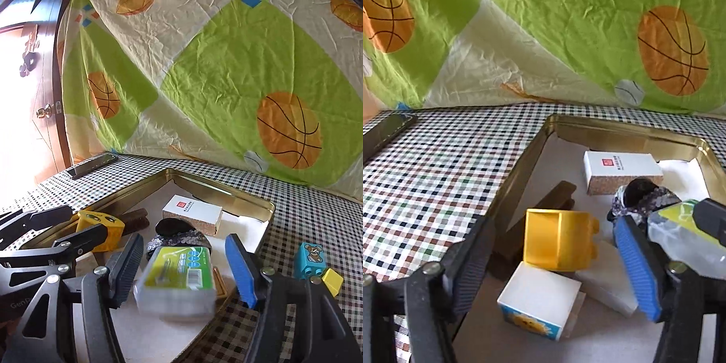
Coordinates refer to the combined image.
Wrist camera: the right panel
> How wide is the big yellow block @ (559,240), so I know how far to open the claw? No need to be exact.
4cm.
